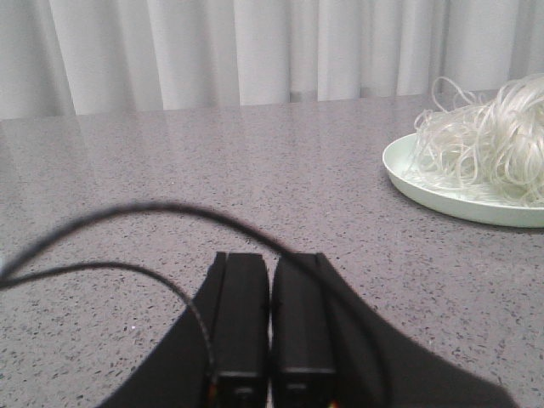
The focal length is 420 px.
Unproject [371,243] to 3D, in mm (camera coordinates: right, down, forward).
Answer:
(68, 40, 287)

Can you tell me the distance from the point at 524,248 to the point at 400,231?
0.248 feet

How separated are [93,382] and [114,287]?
7.4cm

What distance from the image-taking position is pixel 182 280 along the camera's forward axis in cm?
26.3

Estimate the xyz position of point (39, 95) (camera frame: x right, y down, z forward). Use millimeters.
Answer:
(-401, -154, 723)

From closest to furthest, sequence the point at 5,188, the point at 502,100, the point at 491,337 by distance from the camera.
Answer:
the point at 491,337
the point at 502,100
the point at 5,188

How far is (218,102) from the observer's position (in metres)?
0.736

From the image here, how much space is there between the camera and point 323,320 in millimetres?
90

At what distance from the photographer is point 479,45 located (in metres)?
0.666

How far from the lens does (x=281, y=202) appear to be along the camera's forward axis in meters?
0.355

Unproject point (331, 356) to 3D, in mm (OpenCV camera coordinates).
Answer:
(11, 33, 81)

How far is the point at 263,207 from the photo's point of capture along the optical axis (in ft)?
1.146

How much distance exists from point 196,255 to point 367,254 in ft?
0.381

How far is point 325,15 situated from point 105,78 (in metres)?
0.379

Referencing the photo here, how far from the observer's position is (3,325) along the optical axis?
0.236 metres

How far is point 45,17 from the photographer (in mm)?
674

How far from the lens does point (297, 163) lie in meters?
0.439

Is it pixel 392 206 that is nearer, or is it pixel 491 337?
pixel 491 337

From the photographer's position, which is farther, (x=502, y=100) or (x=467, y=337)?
(x=502, y=100)

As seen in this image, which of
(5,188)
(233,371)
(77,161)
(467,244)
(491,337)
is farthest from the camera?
(77,161)

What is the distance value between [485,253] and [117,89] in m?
0.647

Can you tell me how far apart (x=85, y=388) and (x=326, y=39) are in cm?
59.4
